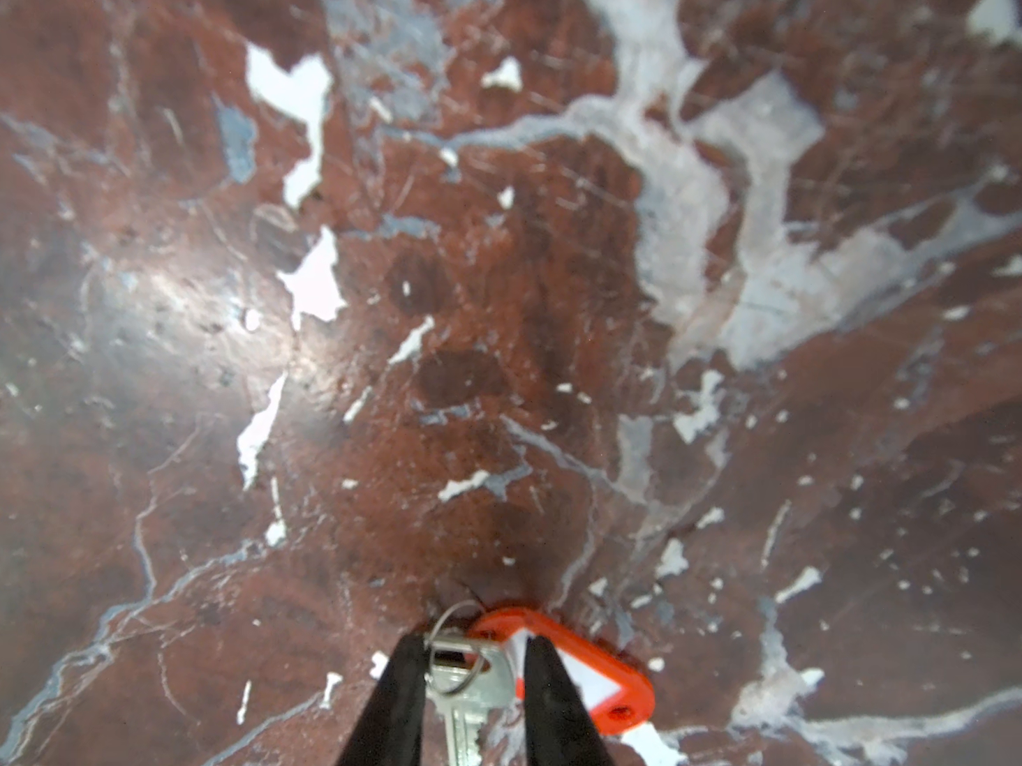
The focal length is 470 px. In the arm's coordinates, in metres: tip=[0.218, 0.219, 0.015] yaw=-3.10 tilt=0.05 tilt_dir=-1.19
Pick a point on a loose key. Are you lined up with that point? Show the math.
Loose key: at (469, 679)
Spot straight below the gripper: (463, 640)
Offset right in the picture ≈ 0.001 m
Offset up in the picture ≈ -0.009 m
Picture right, in the arm's axes = (cos(yaw), sin(yaw)) = (cos(-3.10), sin(-3.10)) = (-0.999, -0.042)
Picture up, in the arm's axes = (-sin(yaw), cos(yaw)) = (0.042, -0.999)
Move = offset right * picture right + offset up * picture up = 0.001 * (-0.999, -0.042) + (-0.009) * (0.042, -0.999) = (-0.001, 0.009) m
New position = tip + move = (0.218, 0.219) + (-0.001, 0.009) = (0.217, 0.228) m
Length of the move = sqrt((-0.001)^2 + 0.009^2) = 0.009 m
Lined up (within 0.02 m)? 0.009 < 0.02, so yes
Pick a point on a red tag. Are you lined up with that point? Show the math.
Red tag: at (595, 679)
Spot straight below the gripper: (463, 640)
Offset right in the picture ≈ 0.028 m
Offset up in the picture ≈ -0.013 m
Picture right, in the arm's axes = (cos(yaw), sin(yaw)) = (cos(-3.10), sin(-3.10)) = (-0.999, -0.042)
Picture up, in the arm's axes = (-sin(yaw), cos(yaw)) = (0.042, -0.999)
Move = offset right * picture right + offset up * picture up = 0.028 * (-0.999, -0.042) + (-0.013) * (0.042, -0.999) = (-0.029, 0.012) m
New position = tip + move = (0.218, 0.219) + (-0.029, 0.012) = (0.189, 0.231) m
Length of the move = sqrt((-0.029)^2 + 0.012^2) = 0.031 m
Lined up (within 0.02 m)? 0.031 >= 0.02, so no
